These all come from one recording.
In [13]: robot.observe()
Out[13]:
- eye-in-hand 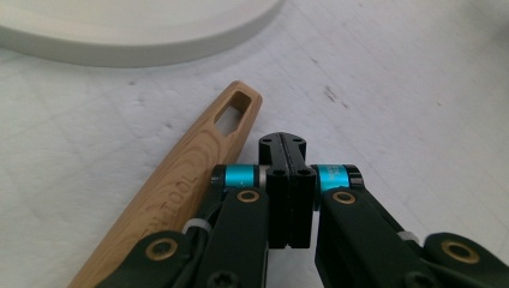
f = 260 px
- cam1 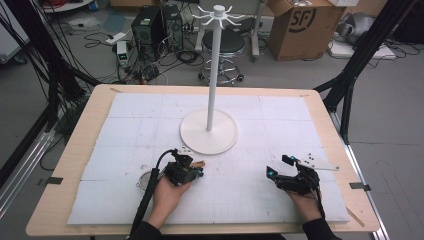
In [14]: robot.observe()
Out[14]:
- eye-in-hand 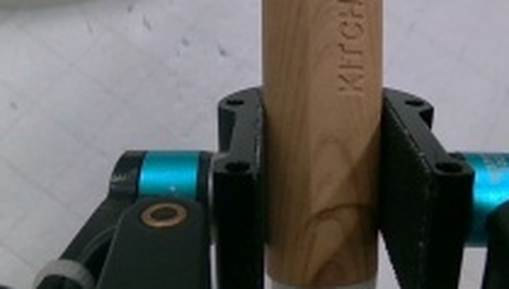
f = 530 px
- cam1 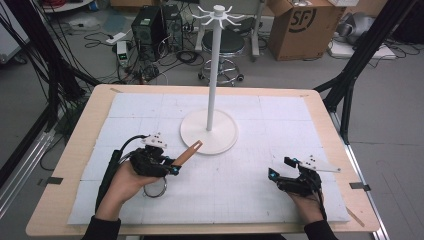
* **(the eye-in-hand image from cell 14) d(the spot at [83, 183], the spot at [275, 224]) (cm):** 10.7
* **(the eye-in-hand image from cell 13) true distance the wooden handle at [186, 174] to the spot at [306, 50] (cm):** 10.3
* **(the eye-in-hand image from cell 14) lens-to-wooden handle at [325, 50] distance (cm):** 7.5
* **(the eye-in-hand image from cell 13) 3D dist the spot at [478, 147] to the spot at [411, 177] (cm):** 5.8
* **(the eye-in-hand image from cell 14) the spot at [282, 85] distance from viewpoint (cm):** 7.9
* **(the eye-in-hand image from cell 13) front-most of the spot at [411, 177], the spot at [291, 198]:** spot at [291, 198]
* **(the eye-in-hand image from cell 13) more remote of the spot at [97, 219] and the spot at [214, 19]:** spot at [214, 19]
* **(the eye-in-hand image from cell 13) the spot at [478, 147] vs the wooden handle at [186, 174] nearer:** wooden handle at [186, 174]
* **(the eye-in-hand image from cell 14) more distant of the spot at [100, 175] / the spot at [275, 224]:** spot at [100, 175]
